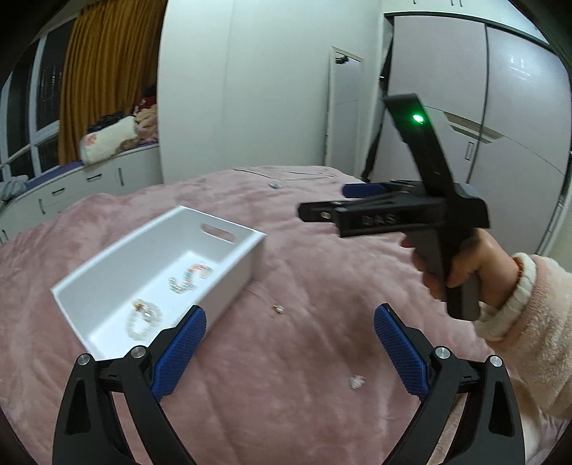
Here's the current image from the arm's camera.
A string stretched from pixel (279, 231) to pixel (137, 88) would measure 182.7 centimeters.
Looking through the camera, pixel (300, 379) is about 24.6 centimeters away.
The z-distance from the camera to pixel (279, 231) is 50.2 centimeters.
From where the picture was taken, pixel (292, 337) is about 29.8 centimeters away.
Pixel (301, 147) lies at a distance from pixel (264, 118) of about 38.7 centimeters.
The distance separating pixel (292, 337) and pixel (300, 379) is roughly 6.7 centimeters.
